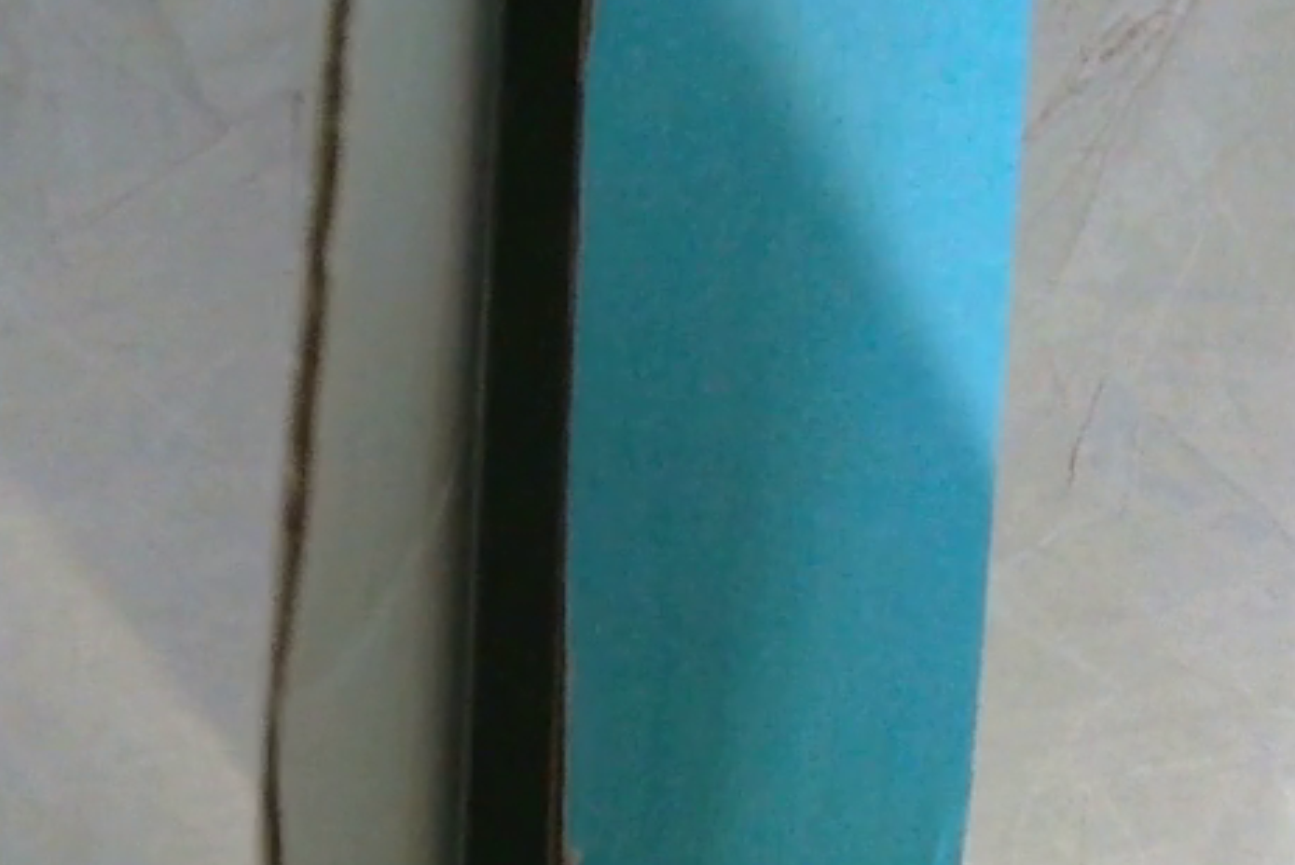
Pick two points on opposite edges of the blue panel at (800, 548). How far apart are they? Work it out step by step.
Actual size: about 2.3 cm
Edge pixels: (565, 538), (984, 556)
Size in the image = sqrt((984 - 565)^2 + (556 - 538)^2) = 419 px
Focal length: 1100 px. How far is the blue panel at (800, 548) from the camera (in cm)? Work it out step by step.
Depth = focal length * actual size / size in the image = 1100 * 2.3 / 419 = 6.0 cm
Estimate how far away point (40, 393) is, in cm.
21.7
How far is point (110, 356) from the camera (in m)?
0.212
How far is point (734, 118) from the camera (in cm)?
5.8
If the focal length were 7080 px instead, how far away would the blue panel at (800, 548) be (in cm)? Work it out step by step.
Depth = focal length * actual size / size in the image = 7080 * 2.3 / 419 = 38.9 cm
